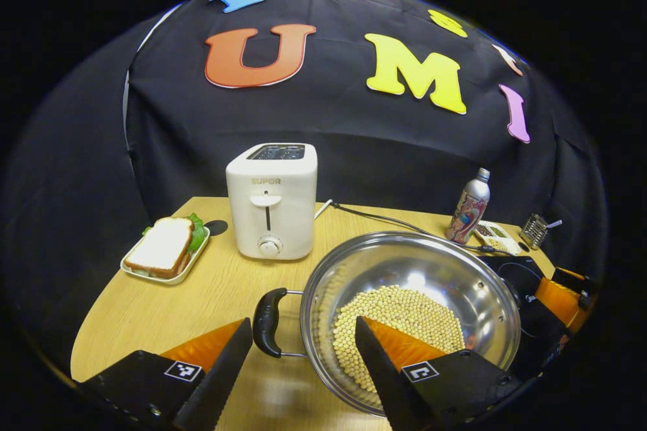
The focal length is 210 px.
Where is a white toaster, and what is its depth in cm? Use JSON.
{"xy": [272, 173], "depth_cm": 22.5}
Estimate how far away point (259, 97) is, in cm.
40.3
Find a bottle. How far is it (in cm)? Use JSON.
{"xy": [473, 201], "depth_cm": 30.7}
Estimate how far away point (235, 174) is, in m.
0.23
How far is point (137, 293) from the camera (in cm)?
21.7
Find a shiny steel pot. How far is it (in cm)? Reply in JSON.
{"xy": [412, 260], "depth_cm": 26.8}
